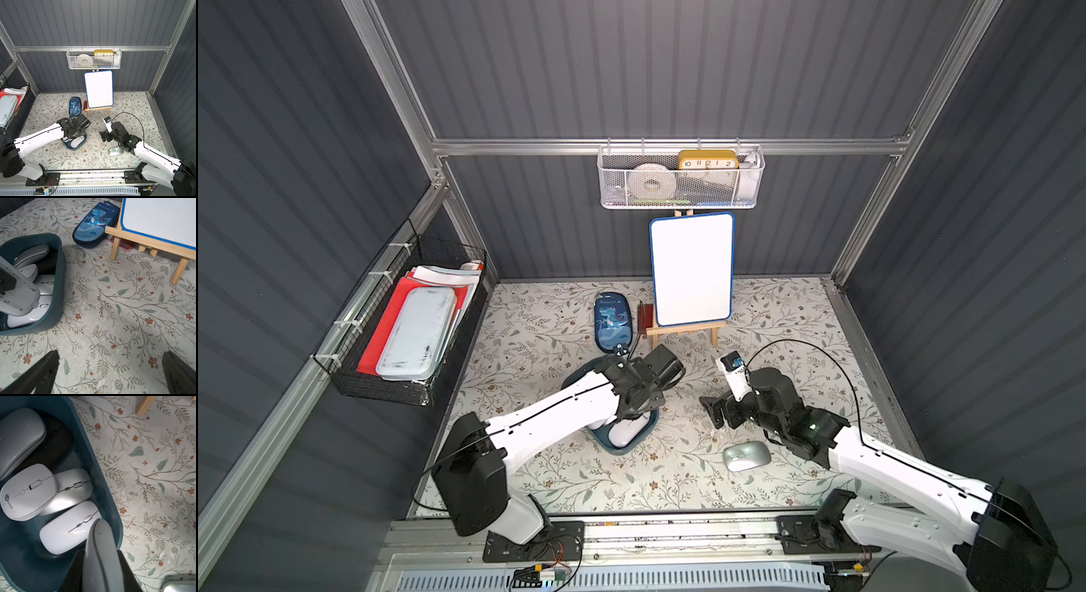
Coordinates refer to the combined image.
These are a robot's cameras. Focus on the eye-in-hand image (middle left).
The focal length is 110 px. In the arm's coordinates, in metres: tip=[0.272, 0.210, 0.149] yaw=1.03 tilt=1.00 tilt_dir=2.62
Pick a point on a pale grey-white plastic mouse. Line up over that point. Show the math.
Pale grey-white plastic mouse: pixel (15, 293)
Where the gripper would land: (114, 361)
Offset right in the picture ≈ -0.140 m
Offset up in the picture ≈ 0.077 m
Picture right, in the arm's axes = (cos(yaw), sin(yaw)) = (cos(1.03), sin(1.03)) = (0.515, 0.857)
Picture up, in the arm's axes = (-sin(yaw), cos(yaw)) = (-0.857, 0.515)
Move = offset right × picture right + offset up × picture up = -0.140 × (0.515, 0.857) + 0.077 × (-0.857, 0.515) = (-0.138, -0.080) m
Target = tip + move = (0.272, 0.210) + (-0.138, -0.080) = (0.134, 0.130) m
Length of the move = √((-0.138)² + (-0.080)²) = 0.160 m
Lined up to begin with (within 0.02 m)? 0.160 ≥ 0.02, so no
